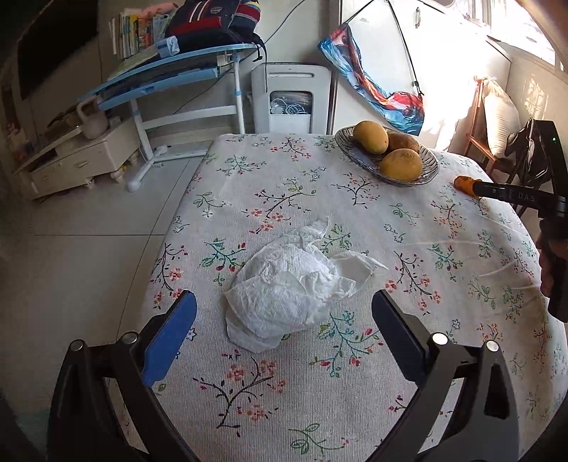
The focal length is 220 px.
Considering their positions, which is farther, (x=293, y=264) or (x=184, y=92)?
(x=184, y=92)

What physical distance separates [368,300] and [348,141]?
8.40 inches

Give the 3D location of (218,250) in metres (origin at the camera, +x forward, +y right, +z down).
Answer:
(0.169, -0.051, 0.015)

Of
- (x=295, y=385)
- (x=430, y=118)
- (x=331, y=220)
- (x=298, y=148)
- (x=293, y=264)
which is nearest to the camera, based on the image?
(x=295, y=385)

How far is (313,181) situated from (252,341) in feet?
0.558

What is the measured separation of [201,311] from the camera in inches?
5.32

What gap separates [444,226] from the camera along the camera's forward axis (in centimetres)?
18.8

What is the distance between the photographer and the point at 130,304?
0.557 meters

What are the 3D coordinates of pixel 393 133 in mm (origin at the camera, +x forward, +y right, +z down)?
(268, 162, -142)

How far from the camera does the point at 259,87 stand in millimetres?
819

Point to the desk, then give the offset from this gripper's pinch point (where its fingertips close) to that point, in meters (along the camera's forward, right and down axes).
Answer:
(462, 249), offset (0.037, 0.184, -0.016)

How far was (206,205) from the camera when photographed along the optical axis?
0.655 feet

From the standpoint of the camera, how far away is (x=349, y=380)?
105 mm

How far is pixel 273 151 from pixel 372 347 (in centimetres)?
24.3

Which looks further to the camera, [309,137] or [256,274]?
[309,137]

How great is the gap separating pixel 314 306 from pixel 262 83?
38.40 inches

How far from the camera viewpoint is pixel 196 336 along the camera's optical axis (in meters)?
0.123

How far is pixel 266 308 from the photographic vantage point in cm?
12.1
